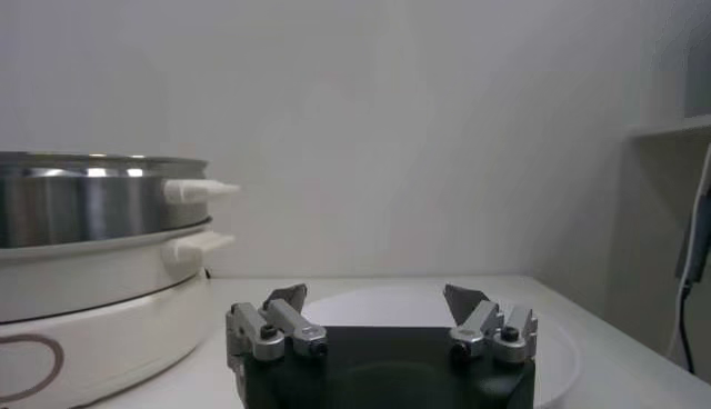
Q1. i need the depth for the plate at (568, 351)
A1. 13.8 inches.

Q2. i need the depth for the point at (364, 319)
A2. 19.3 inches.

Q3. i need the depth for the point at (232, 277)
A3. 29.1 inches.

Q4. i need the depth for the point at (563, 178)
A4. 28.6 inches.

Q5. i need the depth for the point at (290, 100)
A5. 27.6 inches.

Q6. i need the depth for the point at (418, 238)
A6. 28.9 inches.

